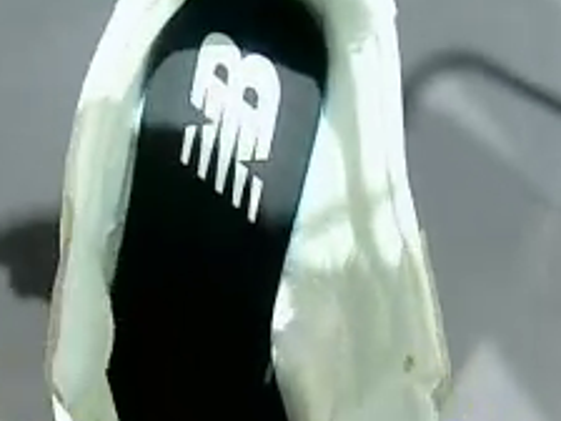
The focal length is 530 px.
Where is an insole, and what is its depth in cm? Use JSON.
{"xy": [234, 86], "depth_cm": 16.6}
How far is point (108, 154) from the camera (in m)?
0.13
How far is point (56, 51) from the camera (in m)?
0.19
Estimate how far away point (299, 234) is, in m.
0.18
